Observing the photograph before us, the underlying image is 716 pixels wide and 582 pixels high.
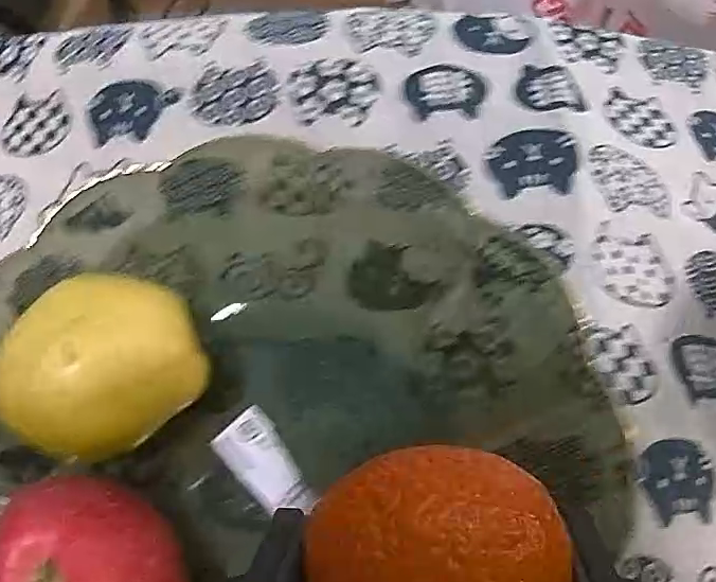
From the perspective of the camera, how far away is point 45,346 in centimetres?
19.3

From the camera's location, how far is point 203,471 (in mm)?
231

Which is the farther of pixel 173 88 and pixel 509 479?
pixel 173 88

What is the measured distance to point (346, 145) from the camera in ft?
0.946

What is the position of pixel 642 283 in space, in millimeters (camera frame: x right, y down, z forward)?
(114, -5, 246)

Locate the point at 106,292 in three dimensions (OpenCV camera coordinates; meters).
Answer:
(-0.085, -0.001, 0.209)

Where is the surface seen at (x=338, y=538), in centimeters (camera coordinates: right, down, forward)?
(-0.3, 3.6, 9.2)

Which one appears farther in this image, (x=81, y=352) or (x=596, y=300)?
(x=596, y=300)

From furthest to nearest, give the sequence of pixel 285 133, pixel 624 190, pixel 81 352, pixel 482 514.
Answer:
1. pixel 285 133
2. pixel 624 190
3. pixel 81 352
4. pixel 482 514

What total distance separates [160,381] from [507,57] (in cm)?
21.7

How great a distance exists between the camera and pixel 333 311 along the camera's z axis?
10.13 inches

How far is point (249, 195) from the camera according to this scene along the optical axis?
0.267 metres

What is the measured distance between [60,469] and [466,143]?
217 millimetres

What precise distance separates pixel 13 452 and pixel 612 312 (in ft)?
0.815

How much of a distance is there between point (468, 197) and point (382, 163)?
6.0 cm

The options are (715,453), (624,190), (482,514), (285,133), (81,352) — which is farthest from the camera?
(285,133)

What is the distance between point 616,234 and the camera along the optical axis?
9.99 inches

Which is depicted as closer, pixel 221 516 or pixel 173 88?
pixel 221 516

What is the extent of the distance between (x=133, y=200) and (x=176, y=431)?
0.100 metres

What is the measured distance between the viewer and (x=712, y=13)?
0.561 meters

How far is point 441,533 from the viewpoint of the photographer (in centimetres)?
8.7

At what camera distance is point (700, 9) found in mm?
566

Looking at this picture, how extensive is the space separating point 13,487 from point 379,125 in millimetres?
223
